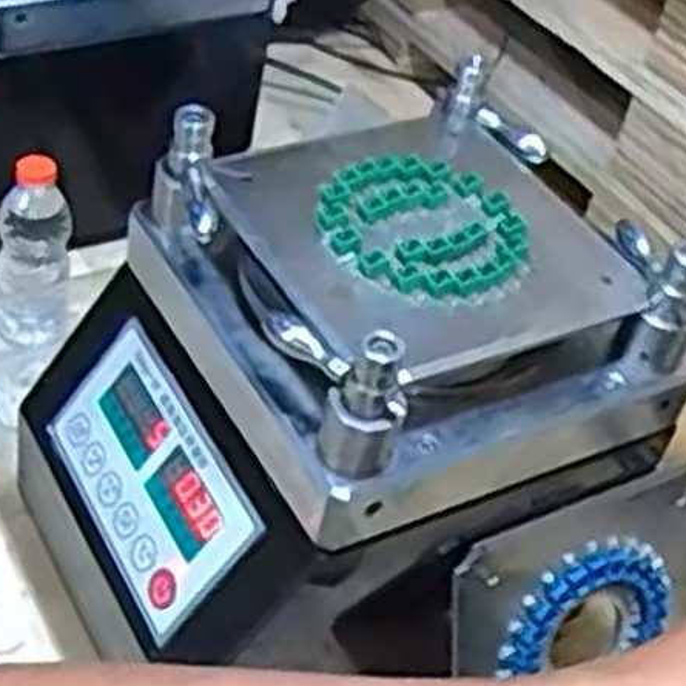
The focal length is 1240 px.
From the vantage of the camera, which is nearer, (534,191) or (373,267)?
(373,267)

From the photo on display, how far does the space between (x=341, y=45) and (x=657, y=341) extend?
775mm

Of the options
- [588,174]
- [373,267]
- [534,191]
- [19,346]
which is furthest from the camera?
[588,174]

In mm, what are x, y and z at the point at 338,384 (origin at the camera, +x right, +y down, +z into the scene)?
(-2, 18, 529)

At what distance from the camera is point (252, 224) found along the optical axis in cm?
60.6

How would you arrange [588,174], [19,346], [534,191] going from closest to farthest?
[534,191] → [19,346] → [588,174]

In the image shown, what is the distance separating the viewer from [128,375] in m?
0.66

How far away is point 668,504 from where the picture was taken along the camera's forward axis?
69.8 centimetres

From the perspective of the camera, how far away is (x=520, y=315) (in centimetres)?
58.1

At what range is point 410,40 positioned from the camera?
1.45 meters

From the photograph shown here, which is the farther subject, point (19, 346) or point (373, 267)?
point (19, 346)

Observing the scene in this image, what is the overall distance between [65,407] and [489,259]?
9.78 inches

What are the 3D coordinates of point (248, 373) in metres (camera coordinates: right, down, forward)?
(-0.045, 0.014, 0.584)

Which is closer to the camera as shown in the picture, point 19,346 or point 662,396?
point 662,396

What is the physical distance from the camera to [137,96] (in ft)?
3.34

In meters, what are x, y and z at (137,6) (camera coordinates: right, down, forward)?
(-0.144, -0.237, 0.857)

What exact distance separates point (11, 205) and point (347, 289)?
1.149 feet

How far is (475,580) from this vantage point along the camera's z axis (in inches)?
24.74

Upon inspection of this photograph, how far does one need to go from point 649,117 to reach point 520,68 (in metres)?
0.16

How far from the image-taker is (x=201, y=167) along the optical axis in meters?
0.62

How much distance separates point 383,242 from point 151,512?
182 millimetres

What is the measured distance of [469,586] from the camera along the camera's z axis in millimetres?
627

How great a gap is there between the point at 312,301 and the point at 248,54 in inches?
17.84
